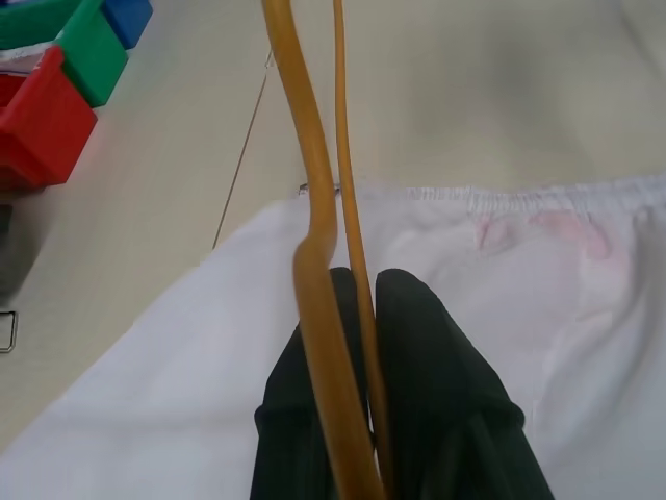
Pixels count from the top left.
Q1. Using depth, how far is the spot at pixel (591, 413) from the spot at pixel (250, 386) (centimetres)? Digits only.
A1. 16.2

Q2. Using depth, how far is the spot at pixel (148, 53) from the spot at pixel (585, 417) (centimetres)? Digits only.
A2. 58.0

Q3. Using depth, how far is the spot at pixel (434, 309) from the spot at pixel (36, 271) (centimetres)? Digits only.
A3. 37.0

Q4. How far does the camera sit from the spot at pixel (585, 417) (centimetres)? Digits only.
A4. 17.7

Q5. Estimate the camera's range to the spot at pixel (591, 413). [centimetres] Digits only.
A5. 17.8

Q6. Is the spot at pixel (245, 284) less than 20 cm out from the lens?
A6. No

